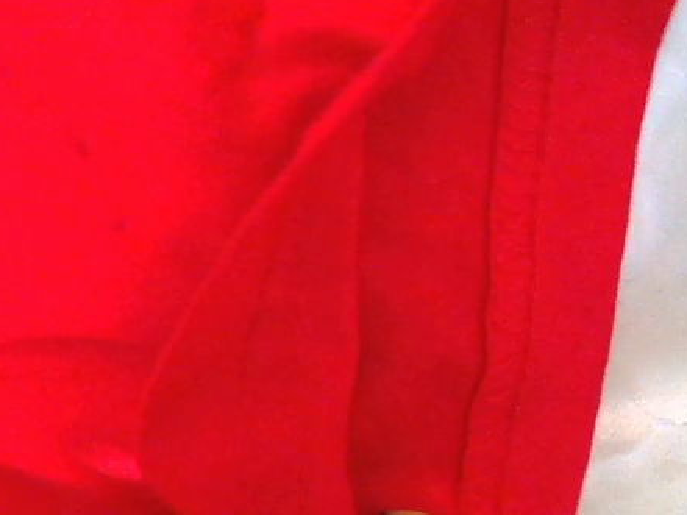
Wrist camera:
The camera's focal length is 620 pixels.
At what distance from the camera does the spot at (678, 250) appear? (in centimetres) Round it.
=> The camera is 10 cm from the spot at (678, 250).
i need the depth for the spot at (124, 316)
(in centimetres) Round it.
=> Around 8 cm.
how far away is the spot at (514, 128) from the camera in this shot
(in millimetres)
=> I'd say 88 mm.
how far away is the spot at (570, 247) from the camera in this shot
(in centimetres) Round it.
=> Approximately 9 cm.
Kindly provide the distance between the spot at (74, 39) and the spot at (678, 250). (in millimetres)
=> I'd say 91 mm.
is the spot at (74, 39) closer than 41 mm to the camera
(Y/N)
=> N
